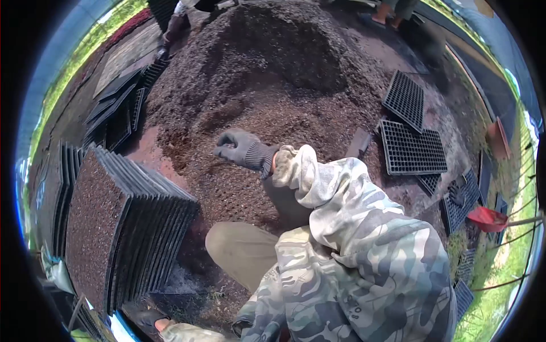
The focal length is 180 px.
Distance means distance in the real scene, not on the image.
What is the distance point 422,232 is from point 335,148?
669 mm

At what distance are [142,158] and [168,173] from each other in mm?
244

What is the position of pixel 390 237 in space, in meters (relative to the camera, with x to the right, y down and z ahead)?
(0.117, 0.070, 0.154)

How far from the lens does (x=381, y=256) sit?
0.147 m

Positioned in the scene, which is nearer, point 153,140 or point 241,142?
point 241,142

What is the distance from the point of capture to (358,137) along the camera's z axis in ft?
2.634

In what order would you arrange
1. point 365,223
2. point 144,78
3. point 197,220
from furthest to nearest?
point 144,78 → point 197,220 → point 365,223

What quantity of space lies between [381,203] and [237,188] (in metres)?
0.607

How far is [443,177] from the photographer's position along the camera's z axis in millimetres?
798

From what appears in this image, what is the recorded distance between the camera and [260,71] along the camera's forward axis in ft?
2.341

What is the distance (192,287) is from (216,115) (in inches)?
34.04

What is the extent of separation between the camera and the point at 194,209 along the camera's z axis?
694mm

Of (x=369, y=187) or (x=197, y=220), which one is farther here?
(x=197, y=220)

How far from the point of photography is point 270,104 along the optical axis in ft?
2.585

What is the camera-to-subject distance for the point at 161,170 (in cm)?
75.3

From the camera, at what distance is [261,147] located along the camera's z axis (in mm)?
331

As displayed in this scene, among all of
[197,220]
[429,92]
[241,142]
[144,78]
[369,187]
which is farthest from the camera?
[429,92]

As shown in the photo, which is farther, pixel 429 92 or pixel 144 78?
pixel 429 92

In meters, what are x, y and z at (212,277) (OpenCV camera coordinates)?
(-0.336, 0.498, 0.667)

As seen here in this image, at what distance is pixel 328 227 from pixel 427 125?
121.3cm

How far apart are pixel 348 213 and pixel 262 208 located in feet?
1.685

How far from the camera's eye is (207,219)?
2.326ft

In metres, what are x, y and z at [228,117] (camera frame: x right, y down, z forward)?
(-0.265, -0.263, 0.781)
